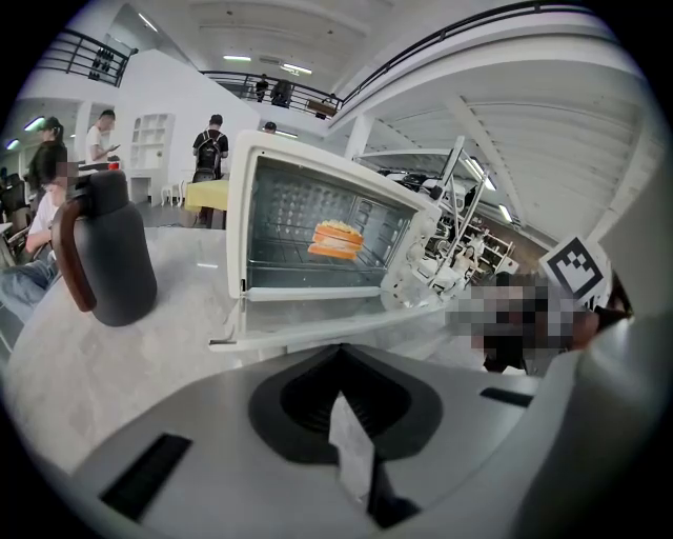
Taking depth into account, what's the distance between the point at (194, 283) and the point at (274, 220)?
[A] 22.4 inches
[B] 10.5 inches
B
How much larger is the depth of the point at (468, 172) than that of the point at (198, 342)?
[A] 36.6 inches
[B] 57.5 inches
A
Compute the depth of the point at (274, 220) in camera coordinates.
[A] 31.6 inches
[B] 17.0 inches
[C] 9.1 inches
[D] 59.0 inches
B
Next, the distance between the point at (198, 342) and the point at (359, 356).
[A] 3.7 inches
[B] 2.3 inches
[C] 9.4 inches
[D] 5.9 inches
C
What is the depth value of the point at (455, 197)?
[A] 44.5 inches
[B] 29.3 inches
[C] 67.5 inches
A
Tell me the distance from the viewpoint to the point at (359, 356).
[A] 3.4 inches
[B] 1.6 inches
A
What's the length of the vector from the point at (468, 172) to the point at (455, 197)?
[A] 3.8 inches
[B] 13.8 inches
[C] 2.0 inches
[D] 7.3 inches
B
Need depth of the point at (327, 199) from the camera.
[A] 18.4 inches
[B] 5.9 inches
[C] 10.4 inches
[D] 3.3 inches
A
